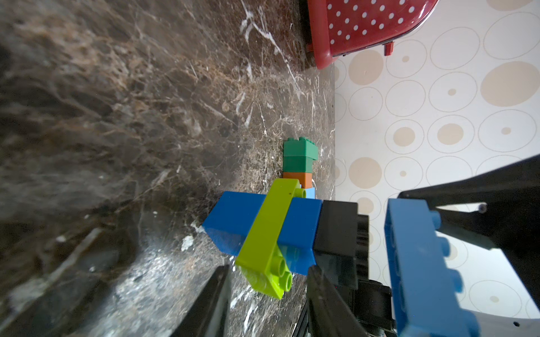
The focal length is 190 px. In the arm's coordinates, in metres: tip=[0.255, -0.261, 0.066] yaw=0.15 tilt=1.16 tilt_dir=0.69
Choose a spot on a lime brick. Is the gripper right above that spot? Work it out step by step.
Lime brick: at (269, 231)
Spot straight below the gripper: (266, 275)
Offset right in the image ≈ 0.012 m
Offset up in the image ≈ 0.017 m
Image right, in the arm's axes = (cos(yaw), sin(yaw)) = (cos(0.15), sin(0.15)) = (0.989, 0.149)
Image up, in the arm's axes = (-sin(yaw), cos(yaw)) = (-0.149, 0.989)
Move = offset right × image right + offset up × image up = 0.012 × (0.989, 0.149) + 0.017 × (-0.149, 0.989) = (0.009, 0.019) m
Goal = tip + move = (0.255, -0.261) + (0.009, 0.019) = (0.264, -0.242) m
Distance to move = √(0.009² + 0.019²) = 0.021 m
Lined up (within 0.02 m)? 0.021 ≥ 0.02, so no
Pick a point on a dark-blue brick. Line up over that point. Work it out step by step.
Dark-blue brick: at (234, 222)
Spot straight below the gripper: (266, 275)
Offset right in the image ≈ 0.016 m (measured in the arm's xy plane; from this camera angle, the point appears left of the landing spot)
Offset up in the image ≈ 0.018 m
Image right, in the arm's axes = (cos(yaw), sin(yaw)) = (cos(0.15), sin(0.15)) = (0.989, 0.149)
Image up, in the arm's axes = (-sin(yaw), cos(yaw)) = (-0.149, 0.989)
Move = offset right × image right + offset up × image up = 0.016 × (0.989, 0.149) + 0.018 × (-0.149, 0.989) = (0.013, 0.020) m
Goal = tip + move = (0.255, -0.261) + (0.013, 0.020) = (0.268, -0.241) m
Distance to move = √(0.013² + 0.020²) = 0.024 m
Lined up already (within 0.02 m)? 0.024 ≥ 0.02, so no
